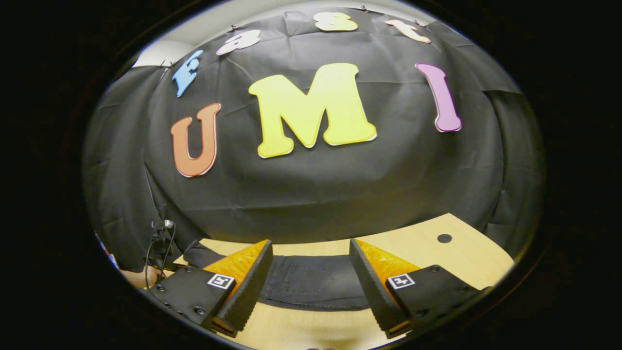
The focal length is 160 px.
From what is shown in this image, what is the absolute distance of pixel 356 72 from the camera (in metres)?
0.389

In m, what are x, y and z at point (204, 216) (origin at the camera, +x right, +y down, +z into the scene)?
(-0.486, 0.195, 0.563)

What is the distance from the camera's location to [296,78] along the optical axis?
16.59 inches

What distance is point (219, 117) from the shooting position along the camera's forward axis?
1.593 feet

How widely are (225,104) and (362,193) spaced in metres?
0.627

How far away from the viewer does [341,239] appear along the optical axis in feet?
1.760

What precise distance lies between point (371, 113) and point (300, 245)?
1.881ft

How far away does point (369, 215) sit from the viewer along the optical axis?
0.499m

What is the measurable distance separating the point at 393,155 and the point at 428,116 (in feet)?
0.701

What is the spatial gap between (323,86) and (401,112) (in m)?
0.267

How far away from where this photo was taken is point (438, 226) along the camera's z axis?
43.4 centimetres

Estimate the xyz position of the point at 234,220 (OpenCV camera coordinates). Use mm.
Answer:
(-312, 194, 552)

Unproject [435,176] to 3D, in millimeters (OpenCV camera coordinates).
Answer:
(445, -8, 431)

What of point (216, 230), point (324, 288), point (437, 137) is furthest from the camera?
point (216, 230)

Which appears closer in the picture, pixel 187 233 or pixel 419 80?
pixel 419 80

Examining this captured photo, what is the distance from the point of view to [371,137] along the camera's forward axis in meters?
0.429

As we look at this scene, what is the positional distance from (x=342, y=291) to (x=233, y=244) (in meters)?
0.529

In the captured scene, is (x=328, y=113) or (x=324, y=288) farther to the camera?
(x=328, y=113)

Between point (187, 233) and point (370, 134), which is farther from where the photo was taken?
point (187, 233)

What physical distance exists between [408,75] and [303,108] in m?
0.413

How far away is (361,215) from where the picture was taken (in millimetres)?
500

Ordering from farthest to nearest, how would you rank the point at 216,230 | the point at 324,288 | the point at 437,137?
the point at 216,230, the point at 437,137, the point at 324,288

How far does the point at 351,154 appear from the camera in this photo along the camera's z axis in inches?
17.78
